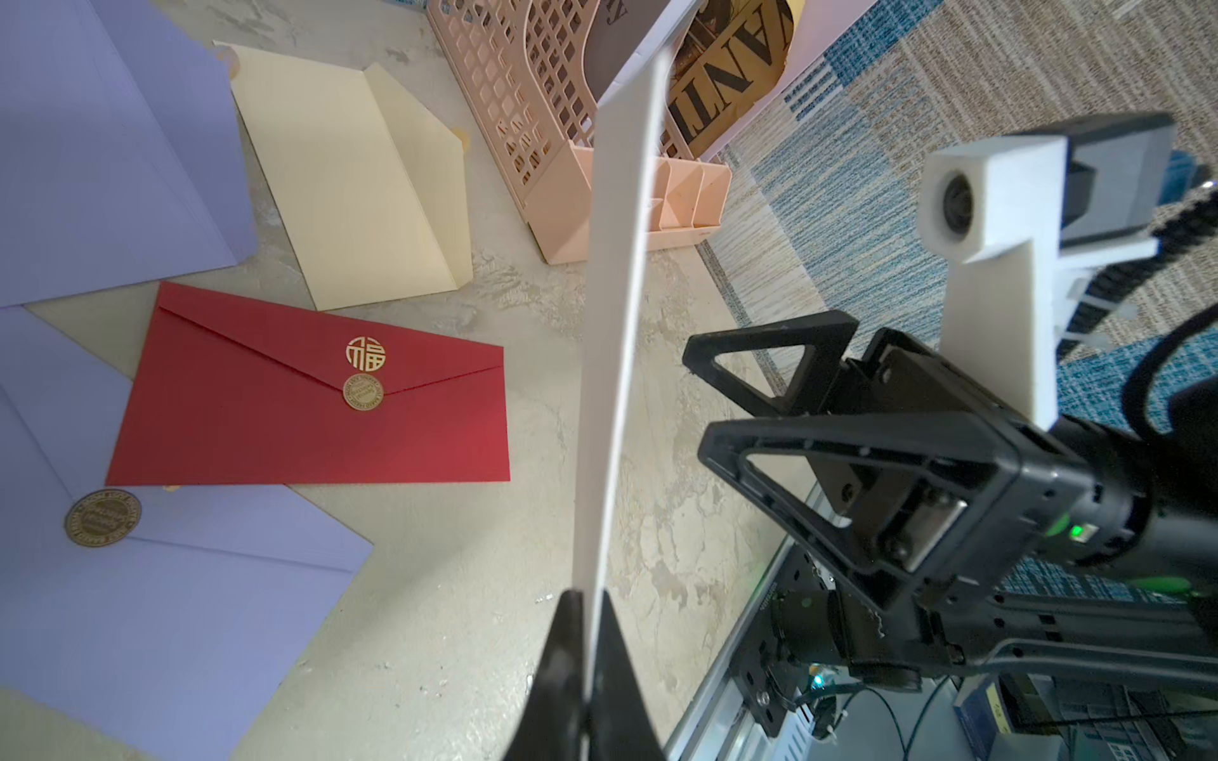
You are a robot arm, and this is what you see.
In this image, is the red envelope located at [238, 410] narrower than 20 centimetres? yes
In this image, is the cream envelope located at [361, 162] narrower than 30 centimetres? yes
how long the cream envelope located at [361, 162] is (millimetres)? 216 millimetres
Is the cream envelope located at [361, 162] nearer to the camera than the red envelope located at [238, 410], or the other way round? the red envelope
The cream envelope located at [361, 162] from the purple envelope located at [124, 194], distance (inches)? 5.9 inches
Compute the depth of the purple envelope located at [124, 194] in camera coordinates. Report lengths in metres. 0.251 metres
